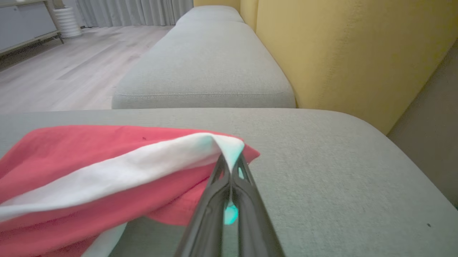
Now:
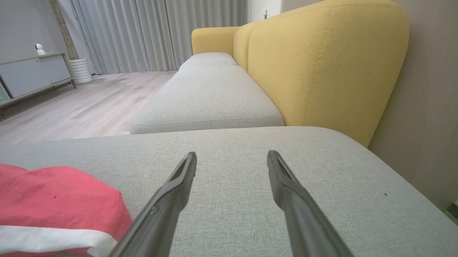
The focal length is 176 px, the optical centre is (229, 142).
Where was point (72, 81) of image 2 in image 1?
[59, 35]
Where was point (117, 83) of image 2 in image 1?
[109, 38]
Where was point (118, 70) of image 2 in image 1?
[110, 23]
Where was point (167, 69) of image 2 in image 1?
[164, 24]
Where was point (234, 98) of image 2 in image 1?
[237, 66]
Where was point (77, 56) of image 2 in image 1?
[62, 5]
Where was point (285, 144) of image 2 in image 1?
[300, 139]
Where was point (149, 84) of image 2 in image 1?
[144, 41]
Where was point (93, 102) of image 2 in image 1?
[81, 60]
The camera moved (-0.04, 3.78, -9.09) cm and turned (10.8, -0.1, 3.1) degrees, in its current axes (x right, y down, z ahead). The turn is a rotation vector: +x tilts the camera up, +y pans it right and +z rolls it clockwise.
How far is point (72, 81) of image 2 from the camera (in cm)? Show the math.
Same point in image 1: (59, 35)
Lens distortion: too large to triangulate
Depth by eye ~ 247.4 cm
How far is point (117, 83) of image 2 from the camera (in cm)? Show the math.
Same point in image 1: (109, 38)
Lens distortion: small
With the camera's turn undone = (109, 38) rotated by (-10.8, 0.1, -3.1) degrees = (115, 85)
Parallax in x = 115 - 117 = -2 px, too small to triangulate
Depth by eye ~ 268.5 cm
